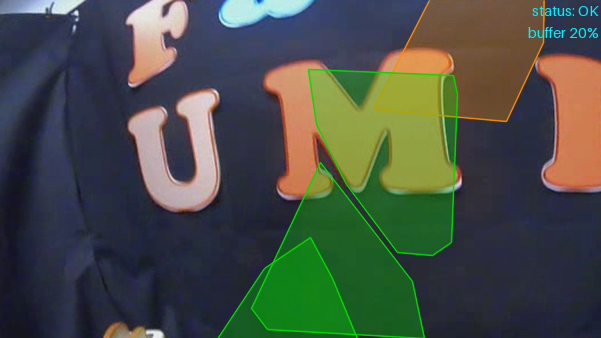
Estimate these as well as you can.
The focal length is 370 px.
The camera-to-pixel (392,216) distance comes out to 692 mm.
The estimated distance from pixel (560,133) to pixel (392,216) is 378 mm.
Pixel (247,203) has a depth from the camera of 809 mm.
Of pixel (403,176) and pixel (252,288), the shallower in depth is pixel (403,176).
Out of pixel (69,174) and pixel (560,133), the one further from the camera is pixel (69,174).
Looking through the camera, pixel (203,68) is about 830 mm away.
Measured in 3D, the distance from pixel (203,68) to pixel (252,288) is 605 mm.
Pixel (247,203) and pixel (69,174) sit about 626 mm from each other.
